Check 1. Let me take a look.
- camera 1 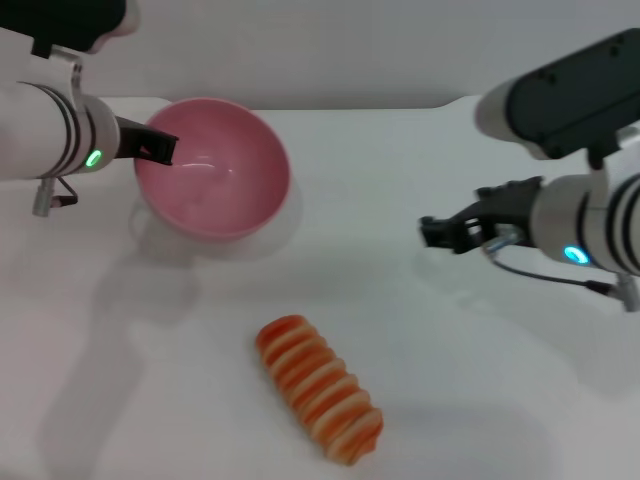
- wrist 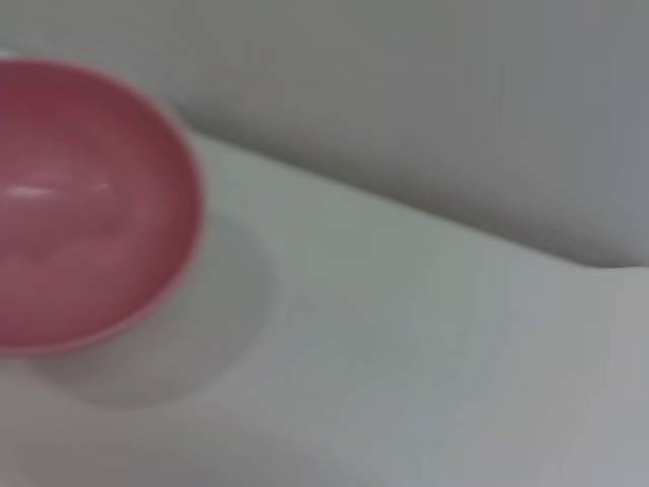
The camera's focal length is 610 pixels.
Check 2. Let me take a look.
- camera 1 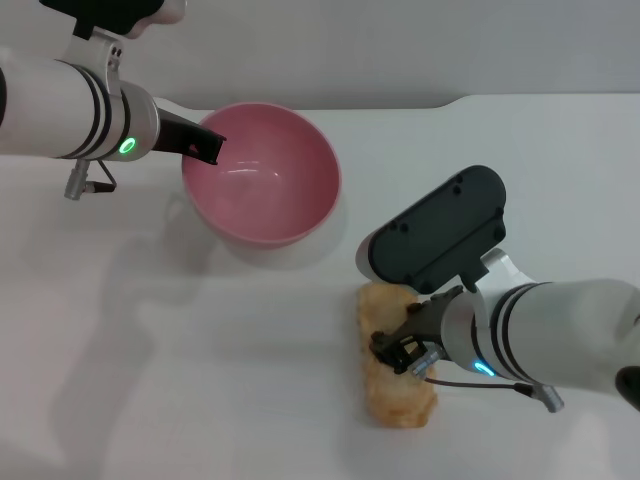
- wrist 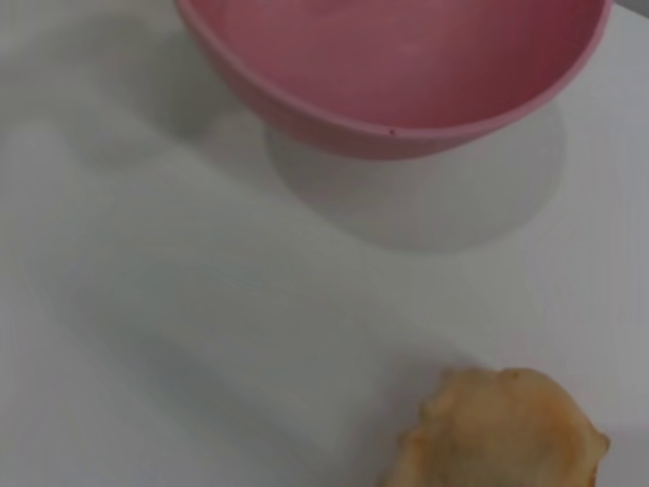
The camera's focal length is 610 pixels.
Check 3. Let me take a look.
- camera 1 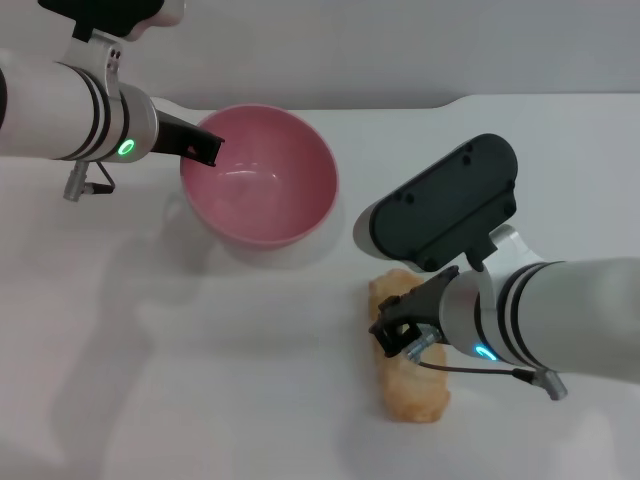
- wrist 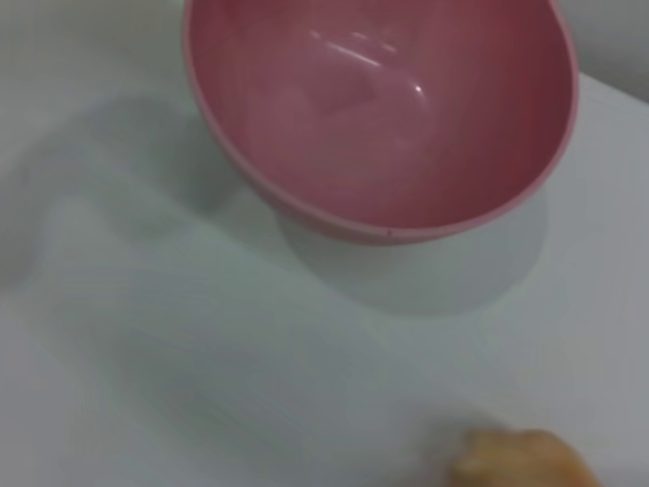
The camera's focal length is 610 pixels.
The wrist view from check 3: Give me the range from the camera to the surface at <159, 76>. 0.375 m or so.
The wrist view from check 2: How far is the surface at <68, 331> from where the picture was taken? It's roughly 0.236 m from the lens.
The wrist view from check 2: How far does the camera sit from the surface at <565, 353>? 0.255 m from the camera.
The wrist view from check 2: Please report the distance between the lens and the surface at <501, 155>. The surface at <501, 155> sits about 0.306 m away.
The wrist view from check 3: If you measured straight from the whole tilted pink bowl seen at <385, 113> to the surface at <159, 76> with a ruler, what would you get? My estimate is 0.140 m.
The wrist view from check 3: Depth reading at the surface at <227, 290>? It's 0.297 m away.
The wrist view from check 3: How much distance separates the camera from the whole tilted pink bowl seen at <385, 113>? About 0.351 m from the camera.
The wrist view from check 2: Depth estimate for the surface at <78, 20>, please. It's 0.322 m away.
